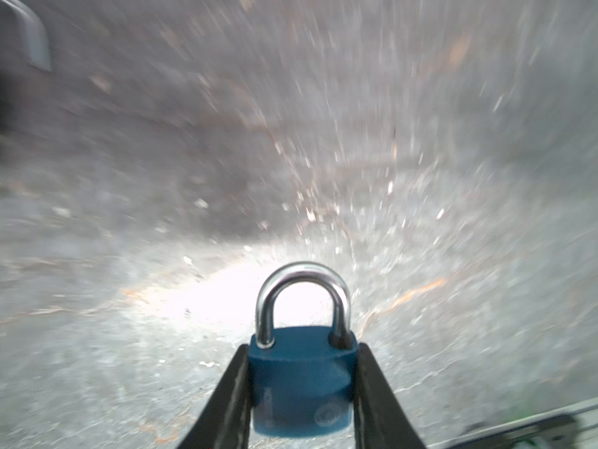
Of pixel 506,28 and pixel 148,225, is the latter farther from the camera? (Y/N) N
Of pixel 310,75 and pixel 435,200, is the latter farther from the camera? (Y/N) Y
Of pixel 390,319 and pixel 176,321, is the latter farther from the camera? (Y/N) N
